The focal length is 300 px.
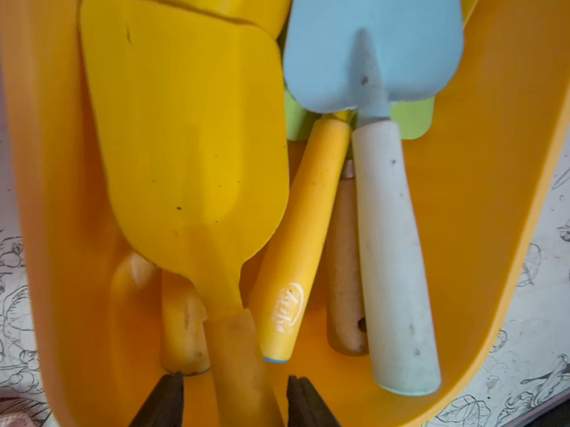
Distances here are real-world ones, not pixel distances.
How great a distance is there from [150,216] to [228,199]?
0.028 metres

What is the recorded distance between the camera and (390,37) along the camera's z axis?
0.415 feet

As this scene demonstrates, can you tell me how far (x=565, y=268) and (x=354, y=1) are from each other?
26.4 cm

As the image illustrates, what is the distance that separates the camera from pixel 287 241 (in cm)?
12.7

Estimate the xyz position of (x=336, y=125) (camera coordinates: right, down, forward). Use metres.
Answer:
(0.020, -0.034, 0.129)

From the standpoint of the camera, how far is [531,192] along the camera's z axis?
12.1 cm

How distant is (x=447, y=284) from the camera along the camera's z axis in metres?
0.143

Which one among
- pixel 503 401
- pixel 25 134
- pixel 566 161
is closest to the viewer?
pixel 25 134

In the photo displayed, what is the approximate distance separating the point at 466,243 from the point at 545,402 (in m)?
0.278

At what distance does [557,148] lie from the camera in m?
0.119

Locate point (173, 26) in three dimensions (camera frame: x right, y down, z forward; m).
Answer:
(-0.036, -0.056, 0.092)

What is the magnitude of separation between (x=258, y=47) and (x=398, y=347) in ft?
0.379

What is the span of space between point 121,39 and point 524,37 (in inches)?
5.42

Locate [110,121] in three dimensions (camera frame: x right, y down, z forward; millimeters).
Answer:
(-52, -26, 83)

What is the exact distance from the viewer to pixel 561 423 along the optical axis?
0.307 metres

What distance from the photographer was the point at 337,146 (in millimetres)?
129

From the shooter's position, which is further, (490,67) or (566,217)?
(566,217)

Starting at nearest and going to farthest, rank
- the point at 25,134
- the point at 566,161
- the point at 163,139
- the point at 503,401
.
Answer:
the point at 25,134
the point at 163,139
the point at 566,161
the point at 503,401

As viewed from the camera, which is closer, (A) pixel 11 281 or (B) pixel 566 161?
(A) pixel 11 281

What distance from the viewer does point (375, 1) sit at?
0.399ft

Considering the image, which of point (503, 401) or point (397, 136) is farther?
point (503, 401)

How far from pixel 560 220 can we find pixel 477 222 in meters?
0.162

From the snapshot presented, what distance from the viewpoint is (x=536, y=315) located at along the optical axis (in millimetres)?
268
